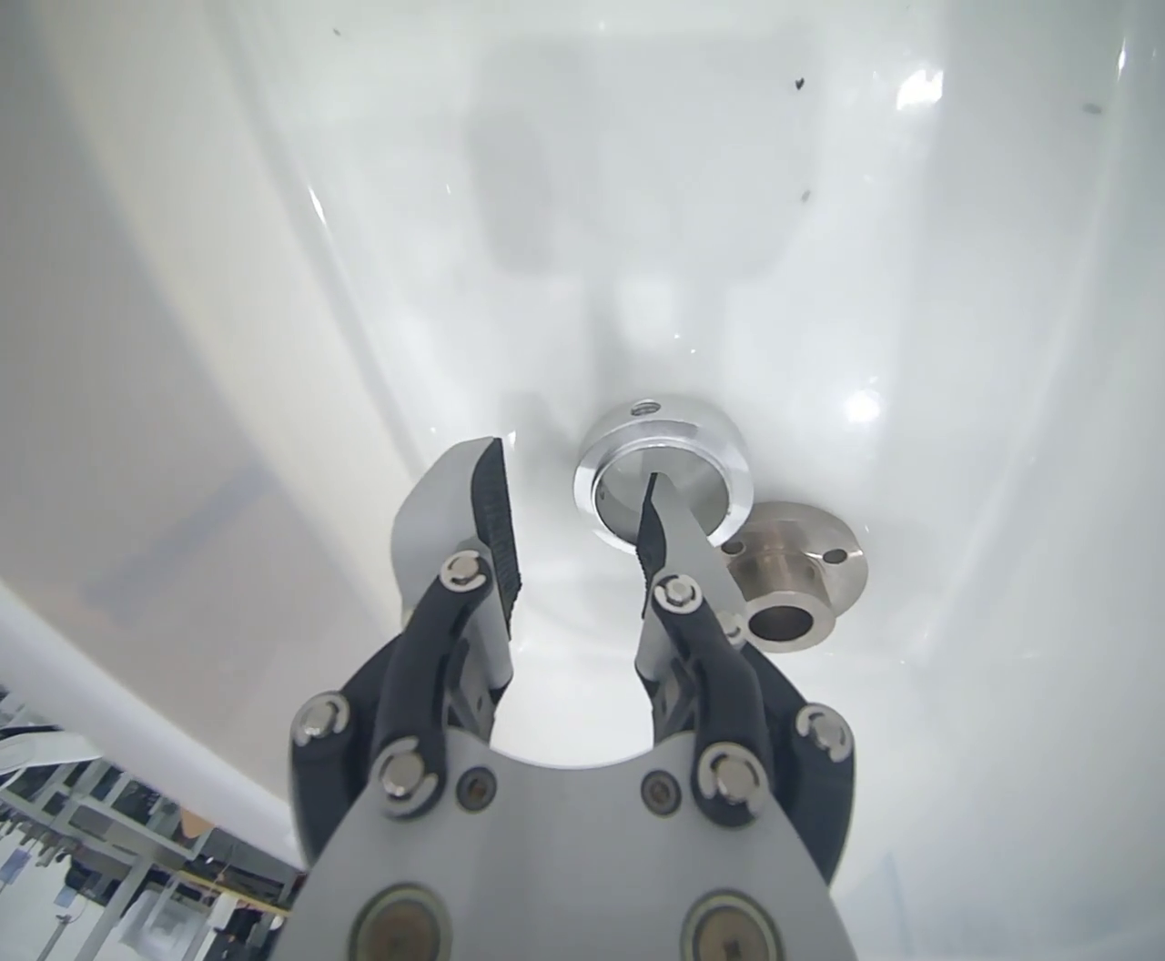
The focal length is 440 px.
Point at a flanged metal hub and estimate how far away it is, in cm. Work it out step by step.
Position in the image: (796, 583)
Endpoints: (773, 501), (824, 638)
Span in the image = sqrt((824 - 773)^2 + (638 - 501)^2) = 146 px
Physical span: about 4.3 cm
Depth = focal length * physical span / span in the image = 440 * 4.3 / 146 = 13.0 cm
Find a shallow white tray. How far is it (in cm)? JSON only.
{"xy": [363, 227], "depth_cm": 10.4}
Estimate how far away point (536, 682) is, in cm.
22.1
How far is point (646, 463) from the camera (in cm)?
12.7
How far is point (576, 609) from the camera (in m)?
0.18
